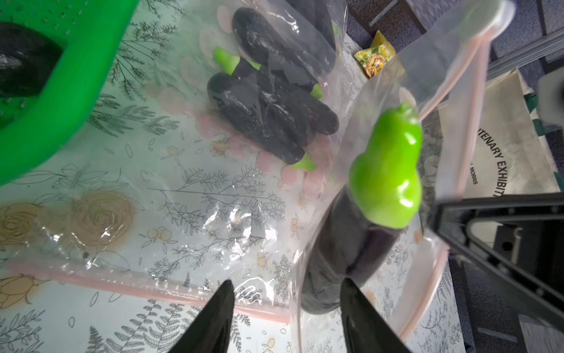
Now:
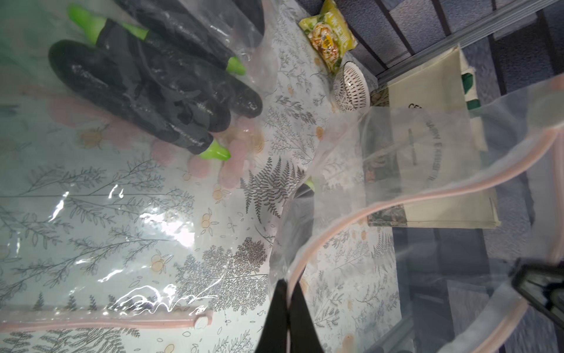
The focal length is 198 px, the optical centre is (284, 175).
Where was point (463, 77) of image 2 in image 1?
[525, 97]
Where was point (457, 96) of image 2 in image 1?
[521, 115]
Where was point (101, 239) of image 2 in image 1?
[225, 232]
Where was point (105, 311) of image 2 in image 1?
hidden
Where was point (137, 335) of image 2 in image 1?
[248, 324]
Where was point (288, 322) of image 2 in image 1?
on the gripper
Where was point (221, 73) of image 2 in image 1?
[309, 97]
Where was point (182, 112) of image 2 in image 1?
[286, 128]
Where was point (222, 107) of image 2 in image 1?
[311, 124]
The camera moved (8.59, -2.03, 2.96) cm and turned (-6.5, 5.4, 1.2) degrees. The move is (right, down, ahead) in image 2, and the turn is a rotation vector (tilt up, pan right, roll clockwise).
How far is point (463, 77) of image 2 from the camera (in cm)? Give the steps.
Match in image 1: (525, 97)
Lens distortion: small, but non-square pixels can throw off triangulation
Estimated depth ~ 37.3 cm
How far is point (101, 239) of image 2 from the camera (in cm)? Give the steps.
Match in image 1: (225, 232)
Lens distortion: small
With the camera's turn undone = (225, 232) rotated by (6.5, -5.4, -1.2) degrees = (207, 211)
Parallax in x = 207 - 101 = 106 px
Pixels from centre = 207 - 284 = -77 px
Depth = (focal length * move right - pixels from centre * move ahead) / parallax = (198 * 8.59 - (-77) * 2.96) / 106 = (1700.82 - (-227.92)) / 106 = 1928.74 / 106 = 18.2 cm
